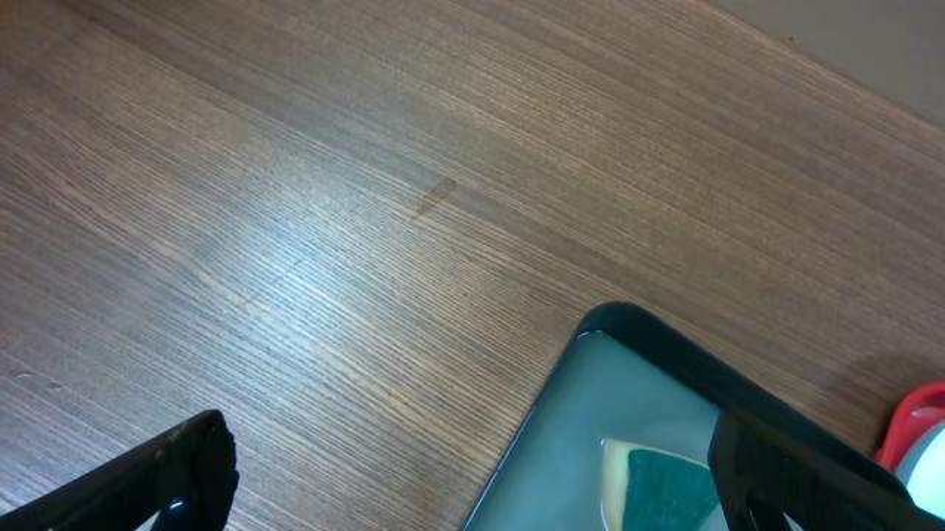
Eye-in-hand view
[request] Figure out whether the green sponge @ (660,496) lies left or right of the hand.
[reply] right
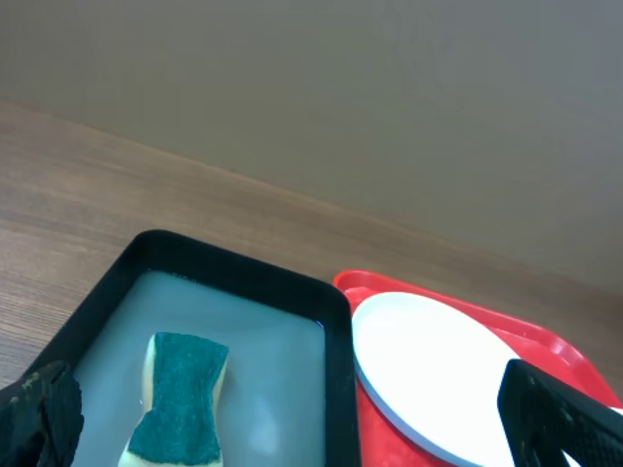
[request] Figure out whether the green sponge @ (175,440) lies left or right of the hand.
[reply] left
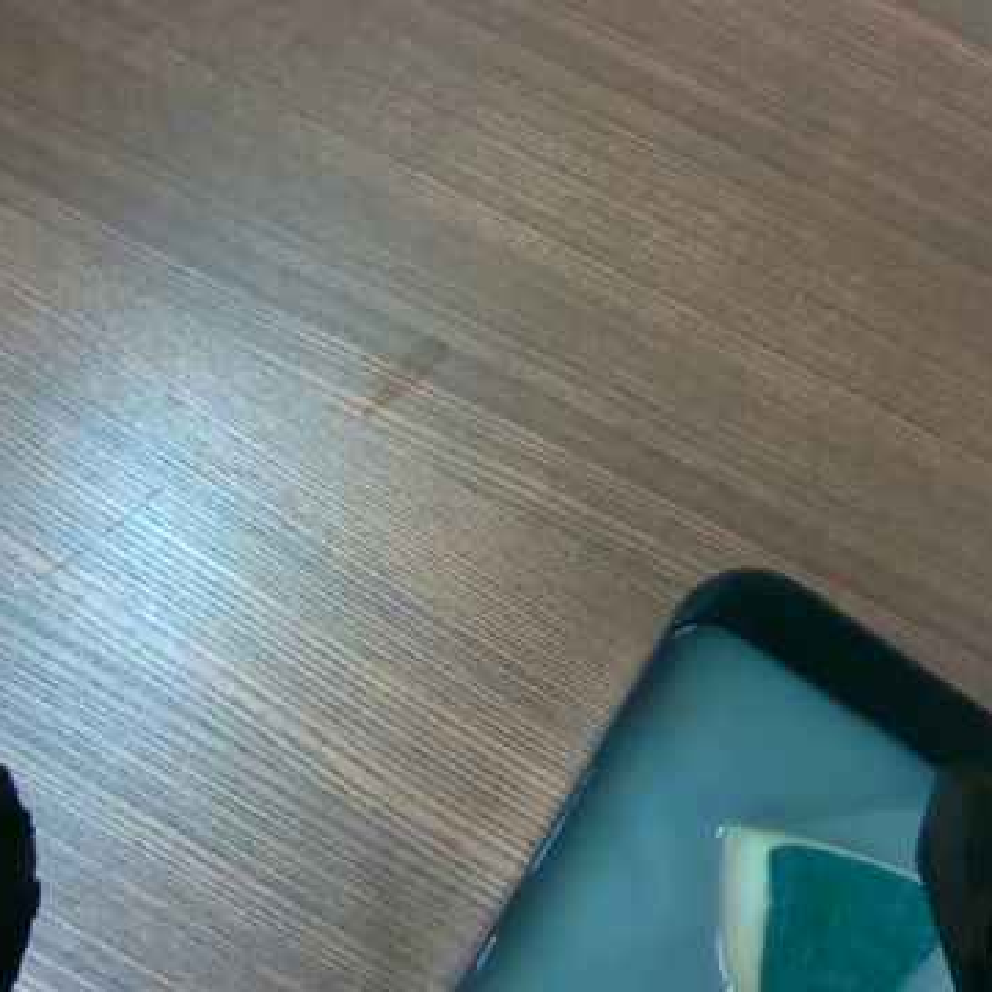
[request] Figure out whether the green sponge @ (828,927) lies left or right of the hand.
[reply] right
